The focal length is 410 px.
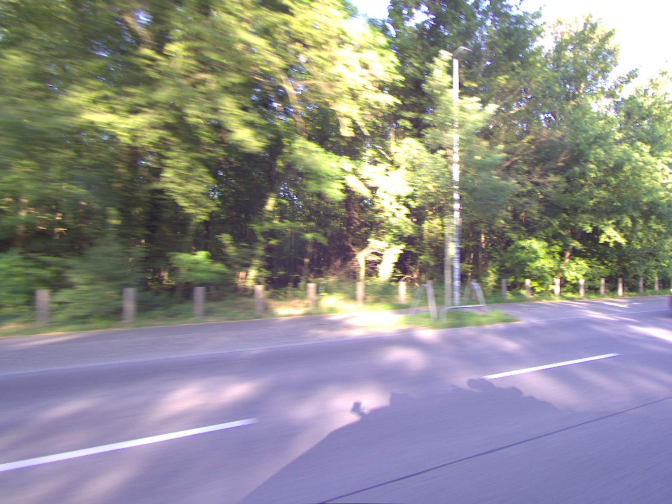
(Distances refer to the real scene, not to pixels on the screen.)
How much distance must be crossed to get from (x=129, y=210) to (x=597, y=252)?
21.5 metres

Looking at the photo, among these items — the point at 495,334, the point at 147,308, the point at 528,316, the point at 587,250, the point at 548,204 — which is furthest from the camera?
the point at 587,250

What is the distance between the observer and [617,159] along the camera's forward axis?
1622cm

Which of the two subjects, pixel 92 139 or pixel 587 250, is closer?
pixel 92 139

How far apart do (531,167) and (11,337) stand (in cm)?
1996

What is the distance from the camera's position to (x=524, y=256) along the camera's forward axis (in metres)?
18.0

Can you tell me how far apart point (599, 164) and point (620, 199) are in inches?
74.9

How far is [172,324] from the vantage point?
9809 mm

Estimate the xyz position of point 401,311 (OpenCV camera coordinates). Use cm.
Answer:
(175, 151, 1086)

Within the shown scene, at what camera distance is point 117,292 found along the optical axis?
421 inches

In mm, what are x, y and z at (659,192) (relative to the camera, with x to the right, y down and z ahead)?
(14559, -2582, 17896)

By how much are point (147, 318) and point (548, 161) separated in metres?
15.5

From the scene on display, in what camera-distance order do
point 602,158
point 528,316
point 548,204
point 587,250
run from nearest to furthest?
point 528,316 < point 602,158 < point 548,204 < point 587,250

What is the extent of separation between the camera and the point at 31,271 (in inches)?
438

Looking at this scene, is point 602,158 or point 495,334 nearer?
point 495,334

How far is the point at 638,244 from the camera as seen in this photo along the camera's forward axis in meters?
20.9

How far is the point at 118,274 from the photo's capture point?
10.7 metres

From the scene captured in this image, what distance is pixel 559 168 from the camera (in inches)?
741

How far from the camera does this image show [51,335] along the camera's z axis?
8385 mm

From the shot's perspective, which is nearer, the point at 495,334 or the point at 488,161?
the point at 495,334

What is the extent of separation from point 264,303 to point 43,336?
208 inches

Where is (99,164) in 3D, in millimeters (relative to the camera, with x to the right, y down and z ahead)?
(-6897, -2459, 12496)

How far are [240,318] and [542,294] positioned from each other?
12925 mm
